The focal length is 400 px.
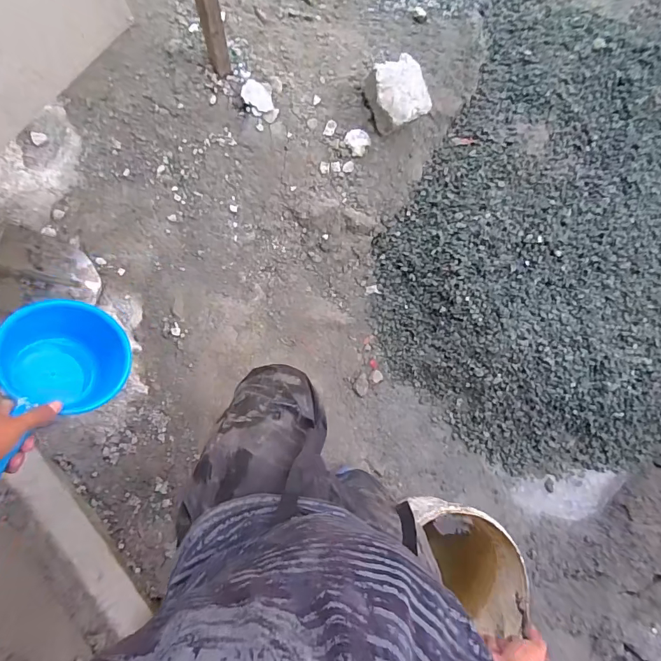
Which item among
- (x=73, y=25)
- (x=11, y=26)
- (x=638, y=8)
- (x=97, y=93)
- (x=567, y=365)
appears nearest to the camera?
(x=11, y=26)

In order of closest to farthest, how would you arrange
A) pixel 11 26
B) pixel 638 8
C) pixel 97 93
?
pixel 11 26 < pixel 97 93 < pixel 638 8

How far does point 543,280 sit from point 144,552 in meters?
1.528

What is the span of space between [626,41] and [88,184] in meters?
1.928

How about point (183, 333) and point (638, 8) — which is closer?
point (183, 333)

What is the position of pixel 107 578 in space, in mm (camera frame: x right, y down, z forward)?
(-529, 590, 949)

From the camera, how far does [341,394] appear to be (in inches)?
56.84

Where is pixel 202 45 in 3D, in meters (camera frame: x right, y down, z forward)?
(-0.398, -0.885, 1.239)

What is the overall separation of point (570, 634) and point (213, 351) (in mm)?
1434

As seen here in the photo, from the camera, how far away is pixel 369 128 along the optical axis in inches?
53.10

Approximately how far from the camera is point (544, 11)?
5.088ft

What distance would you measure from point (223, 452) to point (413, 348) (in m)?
0.987

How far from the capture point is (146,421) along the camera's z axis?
1181 mm

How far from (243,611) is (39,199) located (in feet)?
4.406

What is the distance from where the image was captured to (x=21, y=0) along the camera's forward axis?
842 millimetres

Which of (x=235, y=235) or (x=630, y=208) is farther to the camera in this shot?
(x=630, y=208)

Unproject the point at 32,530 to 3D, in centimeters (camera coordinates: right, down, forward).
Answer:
(-64.8, 43.5, 86.7)

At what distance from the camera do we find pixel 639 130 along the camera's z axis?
4.792 ft

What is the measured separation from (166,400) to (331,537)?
3.229 ft

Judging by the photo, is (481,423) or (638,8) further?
(638,8)

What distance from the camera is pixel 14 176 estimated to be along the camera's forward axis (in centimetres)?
117.0

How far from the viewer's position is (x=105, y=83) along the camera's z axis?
123.5 centimetres

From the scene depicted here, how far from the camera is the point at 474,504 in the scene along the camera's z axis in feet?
4.805
